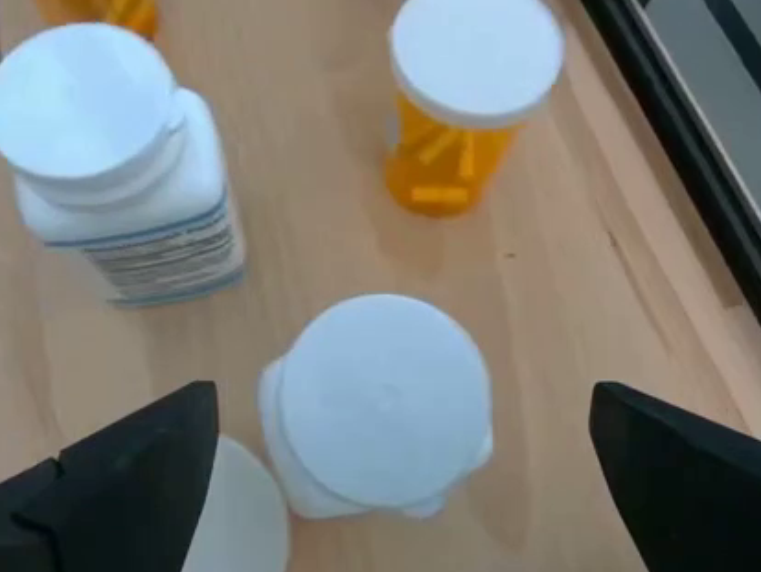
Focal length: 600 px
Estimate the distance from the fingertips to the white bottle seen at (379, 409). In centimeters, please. approx. 0.6 cm
